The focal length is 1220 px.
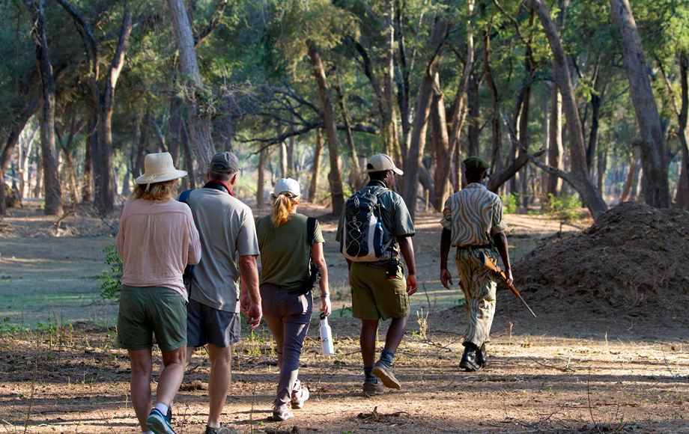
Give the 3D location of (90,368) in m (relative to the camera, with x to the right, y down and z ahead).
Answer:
(-2.38, 1.43, 11.50)

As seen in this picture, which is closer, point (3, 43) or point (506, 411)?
point (506, 411)

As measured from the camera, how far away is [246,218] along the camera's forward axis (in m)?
7.57

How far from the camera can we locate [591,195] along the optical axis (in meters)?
25.9

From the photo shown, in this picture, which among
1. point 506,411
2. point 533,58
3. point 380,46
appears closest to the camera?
point 506,411

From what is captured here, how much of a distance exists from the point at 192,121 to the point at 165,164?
14.8 m

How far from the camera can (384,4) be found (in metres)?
39.6

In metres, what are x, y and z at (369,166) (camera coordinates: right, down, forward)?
(0.20, -0.41, 9.99)

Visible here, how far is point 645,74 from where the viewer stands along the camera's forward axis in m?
24.3

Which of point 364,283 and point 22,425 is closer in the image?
point 22,425

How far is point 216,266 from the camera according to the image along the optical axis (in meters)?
7.49

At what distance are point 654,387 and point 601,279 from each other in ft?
23.5

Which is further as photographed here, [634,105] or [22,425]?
[634,105]

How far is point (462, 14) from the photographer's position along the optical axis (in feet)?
114

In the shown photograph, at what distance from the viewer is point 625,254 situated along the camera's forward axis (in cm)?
1708

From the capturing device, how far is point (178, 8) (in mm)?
22344

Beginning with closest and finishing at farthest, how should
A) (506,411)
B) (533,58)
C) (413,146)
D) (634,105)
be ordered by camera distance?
(506,411), (634,105), (533,58), (413,146)

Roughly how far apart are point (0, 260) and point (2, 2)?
11483 millimetres

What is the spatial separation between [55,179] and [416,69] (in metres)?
14.2

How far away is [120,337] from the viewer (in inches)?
269

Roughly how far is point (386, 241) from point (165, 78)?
22.3m

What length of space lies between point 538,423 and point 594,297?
919 centimetres

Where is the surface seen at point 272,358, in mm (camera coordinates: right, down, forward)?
(-737, 1462, 12594)
